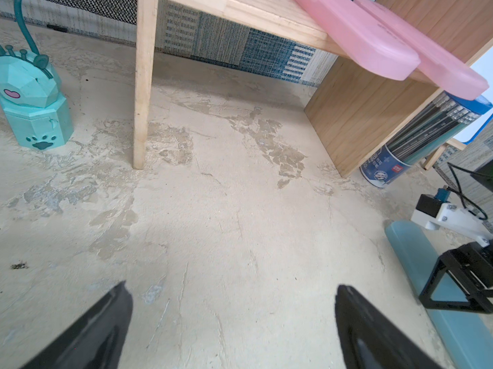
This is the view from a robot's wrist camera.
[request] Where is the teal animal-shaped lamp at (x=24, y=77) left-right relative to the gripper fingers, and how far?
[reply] 20.9 cm left
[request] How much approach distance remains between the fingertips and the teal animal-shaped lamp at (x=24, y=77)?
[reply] approx. 17.6 cm
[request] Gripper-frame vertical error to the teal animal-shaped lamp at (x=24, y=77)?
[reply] 6.2 cm up
